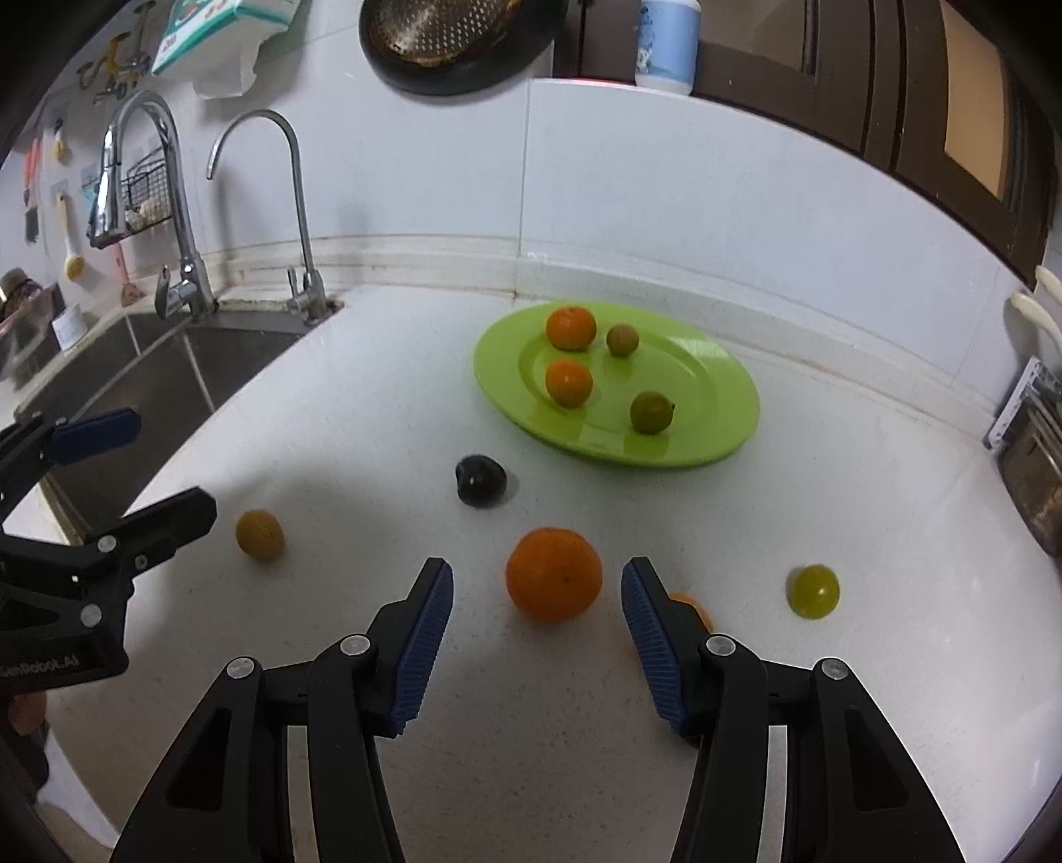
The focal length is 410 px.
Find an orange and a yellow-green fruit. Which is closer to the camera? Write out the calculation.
Orange: pixel (551, 570), depth: about 15.4 cm
Yellow-green fruit: pixel (650, 409), depth: about 24.7 cm
Comparison: 15.4 < 24.7
Closer: orange
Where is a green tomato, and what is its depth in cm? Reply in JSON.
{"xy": [813, 588], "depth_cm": 16.3}
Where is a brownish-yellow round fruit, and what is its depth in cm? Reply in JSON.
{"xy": [259, 534], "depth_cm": 16.7}
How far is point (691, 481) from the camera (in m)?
0.239
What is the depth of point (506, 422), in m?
0.267
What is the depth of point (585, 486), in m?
0.232
